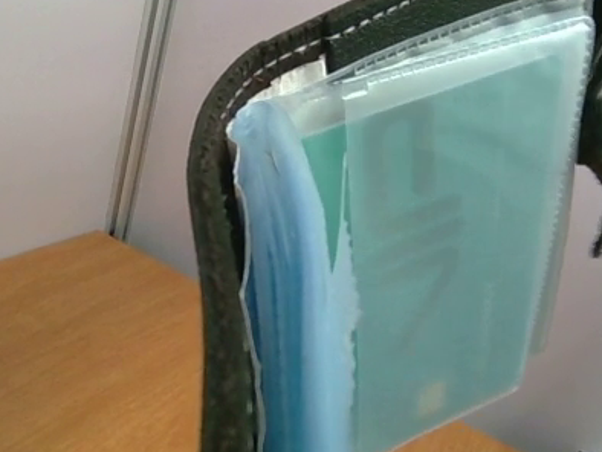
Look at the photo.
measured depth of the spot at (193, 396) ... 62.0 cm
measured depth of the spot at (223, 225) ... 7.1 cm
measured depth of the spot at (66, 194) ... 81.6 cm
